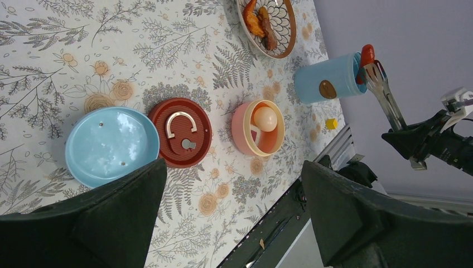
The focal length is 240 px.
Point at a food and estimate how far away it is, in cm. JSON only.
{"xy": [251, 22], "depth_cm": 51.2}
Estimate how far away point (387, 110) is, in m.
0.536
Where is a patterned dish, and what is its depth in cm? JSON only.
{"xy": [283, 48], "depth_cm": 58.6}
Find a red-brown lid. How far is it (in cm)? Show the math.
Location: (174, 114)
Endpoints: (173, 98), (191, 165)
Size in pixels = √((191 - 173)² + (165 - 98)²) = 69 px
Real size ≈ 11.3 cm
Depth = focal length · real size / size in pixels = 240 · 11.3 / 69 = 39.3 cm
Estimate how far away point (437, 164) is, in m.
0.770
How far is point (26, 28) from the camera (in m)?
0.277
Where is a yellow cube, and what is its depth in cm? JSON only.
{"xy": [331, 123], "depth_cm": 76.2}
